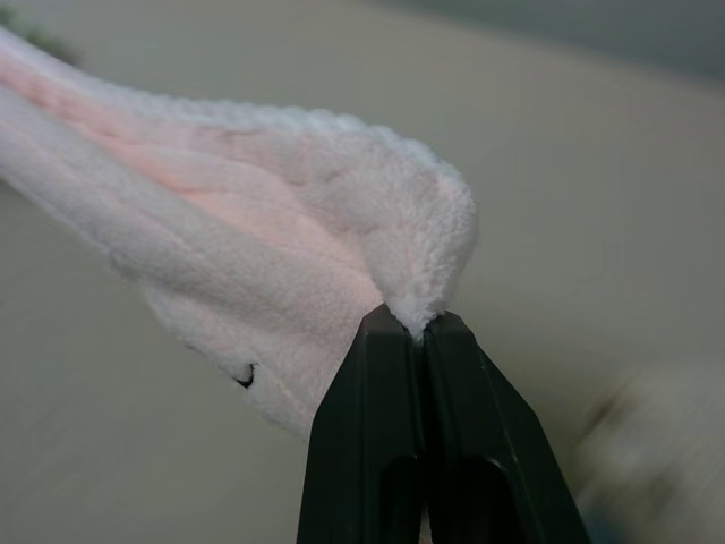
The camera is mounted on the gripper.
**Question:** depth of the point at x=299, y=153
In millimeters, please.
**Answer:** 118 mm

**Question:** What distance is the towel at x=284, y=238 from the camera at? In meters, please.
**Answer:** 0.116 m

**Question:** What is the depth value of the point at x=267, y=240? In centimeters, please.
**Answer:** 11.6 cm

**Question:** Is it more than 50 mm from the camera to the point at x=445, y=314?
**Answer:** yep

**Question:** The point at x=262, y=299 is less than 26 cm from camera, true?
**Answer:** yep

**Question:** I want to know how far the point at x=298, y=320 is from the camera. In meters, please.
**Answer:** 0.106 m

